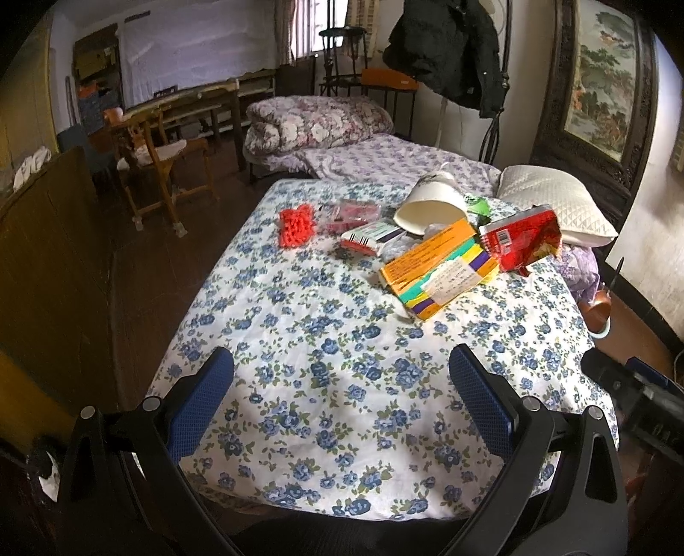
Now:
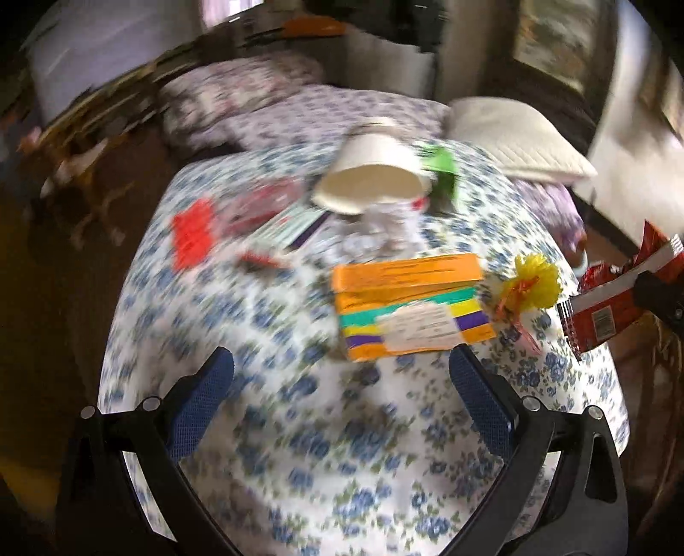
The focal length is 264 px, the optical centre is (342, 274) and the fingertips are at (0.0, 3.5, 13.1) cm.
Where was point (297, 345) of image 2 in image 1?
[369, 306]
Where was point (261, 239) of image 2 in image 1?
[357, 234]
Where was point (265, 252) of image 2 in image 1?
[361, 241]
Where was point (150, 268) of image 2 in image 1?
[254, 242]
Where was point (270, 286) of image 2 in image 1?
[353, 270]
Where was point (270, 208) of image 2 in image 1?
[360, 220]
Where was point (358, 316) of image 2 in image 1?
[410, 291]
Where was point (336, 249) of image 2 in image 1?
[402, 254]
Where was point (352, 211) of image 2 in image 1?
[418, 232]
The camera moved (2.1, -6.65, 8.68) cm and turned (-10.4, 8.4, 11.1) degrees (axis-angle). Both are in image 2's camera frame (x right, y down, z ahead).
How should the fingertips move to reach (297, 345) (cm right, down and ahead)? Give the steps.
Match in image 1: (369, 306)
Lens distortion: small
With the camera's turn undone = (369, 306) rotated by (10.4, -8.4, -11.1) degrees = (331, 256)
Shift in y = 256 - 345 = -89 px
Pixels from centre = 256 - 274 = -18 px
Depth = (focal length * move down - pixels from centre * move ahead) / shift = (264 * (-6.65) - (-18) * 8.68) / (-89) = (-1755.6 - (-156.24)) / (-89) = -1599.36 / (-89) = 18.0 cm
Right of the camera ~ -3.2 cm
Down from the camera ~ 5.0 cm
Offset = (right, down, depth) - fingertips = (-3.2, 5.0, 18.0) - (0.0, 3.5, 13.1) = (-3.2, 1.5, 4.9) cm
Is that point where the fingertips would close? no
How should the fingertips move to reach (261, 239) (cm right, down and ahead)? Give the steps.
Match in image 1: (357, 234)
Lens distortion: small
With the camera's turn undone = (357, 234) rotated by (10.4, -8.4, -11.1) degrees = (305, 184)
Shift in y = 184 - 239 = -55 px
Pixels from centre = 184 - 274 = -90 px
Depth = (focal length * move down - pixels from centre * move ahead) / shift = (264 * (-6.65) - (-90) * 8.68) / (-55) = (-1755.6 - (-781.2)) / (-55) = -974.4 / (-55) = 17.7 cm
Right of the camera ~ -5.7 cm
Down from the camera ~ -2.4 cm
Offset = (right, down, depth) - fingertips = (-5.7, -2.4, 17.7) - (0.0, 3.5, 13.1) = (-5.7, -5.9, 4.6) cm
Is that point where the fingertips would close? no
